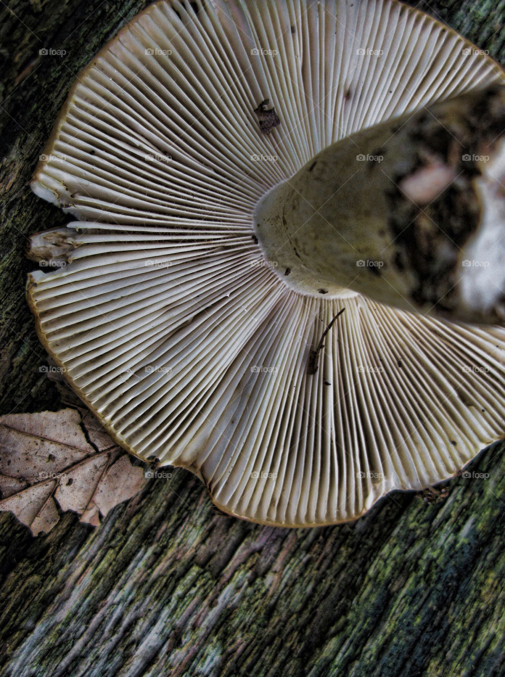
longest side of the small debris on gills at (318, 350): 1.3cm
